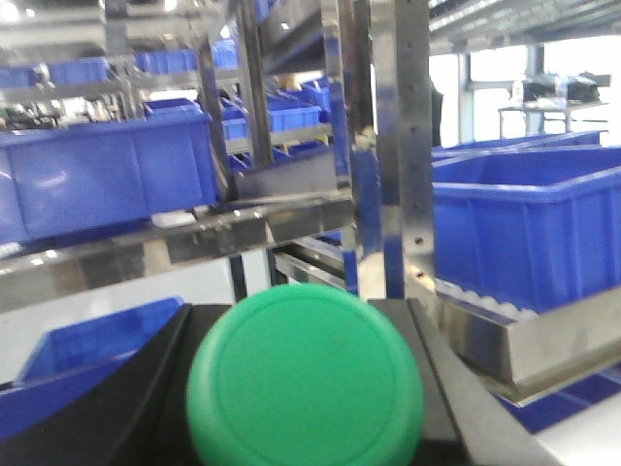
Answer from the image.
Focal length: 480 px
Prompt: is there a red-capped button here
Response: No.

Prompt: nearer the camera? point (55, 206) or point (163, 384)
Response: point (163, 384)

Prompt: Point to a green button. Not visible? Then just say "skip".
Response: (306, 382)

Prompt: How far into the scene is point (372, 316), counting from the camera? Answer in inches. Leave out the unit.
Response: 3

